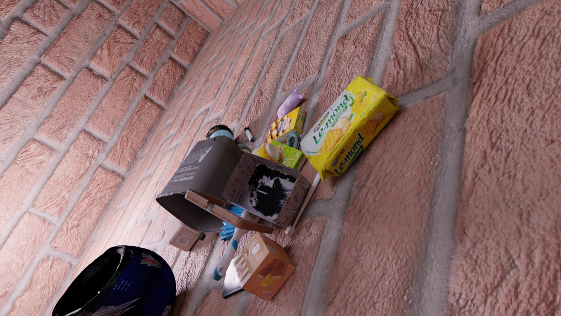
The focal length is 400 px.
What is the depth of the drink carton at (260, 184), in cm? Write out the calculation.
Edge pixels: (248, 184), (273, 184)
True span ≈ 6.8 cm
Apparent span = 273 − 248 = 25 px
Depth = focal length × true span ÷ apparent span = 400 × 6.8 ÷ 25 = 108.8 cm
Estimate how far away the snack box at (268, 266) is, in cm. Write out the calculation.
Edge pixels: (279, 244), (245, 290)
True span ≈ 12.2 cm
Apparent span = √((279 − 245)² + (290 − 244)²) = 57 px
Depth = focal length × true span ÷ apparent span = 400 × 12.2 ÷ 57 = 85.6 cm
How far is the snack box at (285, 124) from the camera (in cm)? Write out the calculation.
Edge pixels: (266, 140), (305, 116)
True span ≈ 13.9 cm
Apparent span = √((305 − 266)² + (140 − 116)²) = 46 px
Depth = focal length × true span ÷ apparent span = 400 × 13.9 ÷ 46 = 120.9 cm
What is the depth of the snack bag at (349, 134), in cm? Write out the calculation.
Edge pixels: (381, 88), (313, 167)
True span ≈ 23.6 cm
Apparent span = √((381 − 313)² + (167 − 88)²) = 104 px
Depth = focal length × true span ÷ apparent span = 400 × 23.6 ÷ 104 = 90.8 cm
